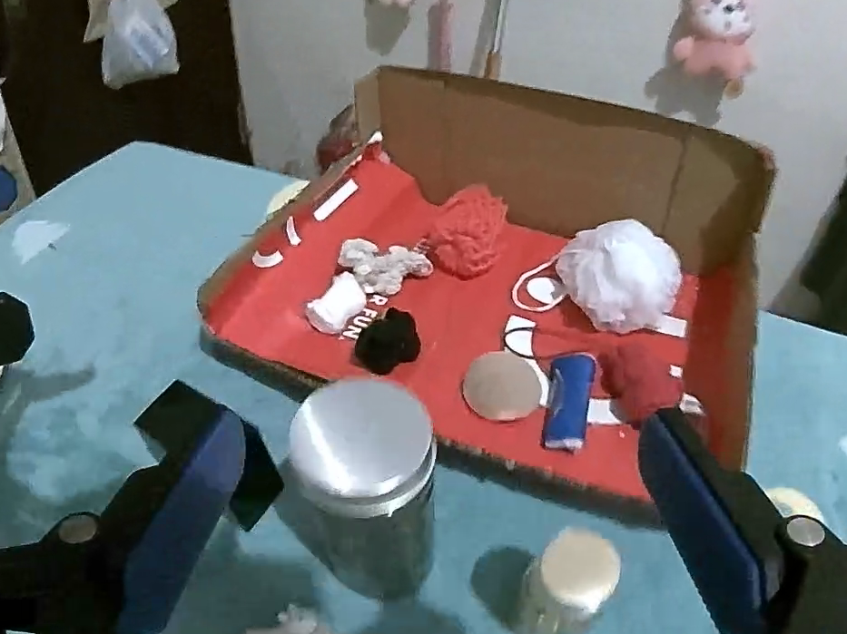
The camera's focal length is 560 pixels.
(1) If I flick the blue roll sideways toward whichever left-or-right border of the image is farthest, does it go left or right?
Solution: left
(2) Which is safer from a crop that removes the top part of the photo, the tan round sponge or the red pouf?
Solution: the tan round sponge
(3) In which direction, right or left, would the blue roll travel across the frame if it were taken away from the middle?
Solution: right
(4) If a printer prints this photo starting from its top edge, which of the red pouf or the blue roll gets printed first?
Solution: the red pouf
